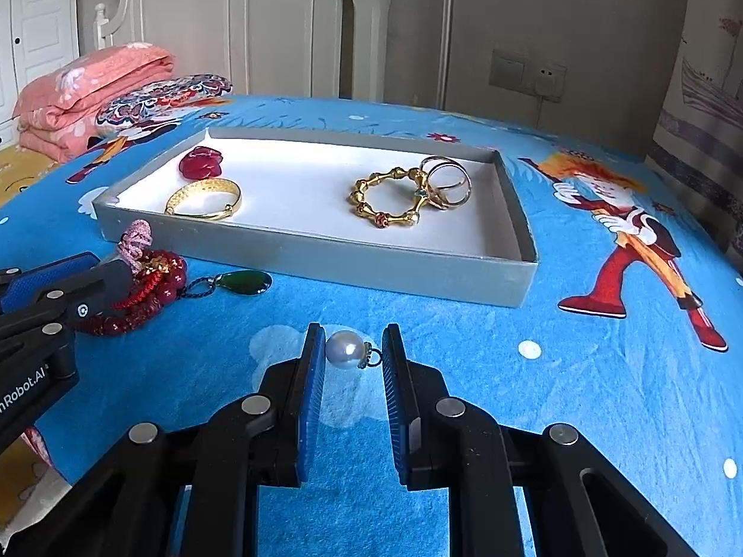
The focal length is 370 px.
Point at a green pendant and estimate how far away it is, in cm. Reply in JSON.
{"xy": [243, 281], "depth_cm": 19.9}
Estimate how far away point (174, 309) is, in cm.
18.4
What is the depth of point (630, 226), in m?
0.275
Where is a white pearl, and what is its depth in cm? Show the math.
Location: (343, 349)
Opposite edges: (344, 330), (344, 368)
Size in the image = 368 - 330 = 38 px
Physical size: about 1.3 cm
Distance = focal length * physical size / size in the image = 370 * 1.3 / 38 = 12.7 cm
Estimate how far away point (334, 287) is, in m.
0.203
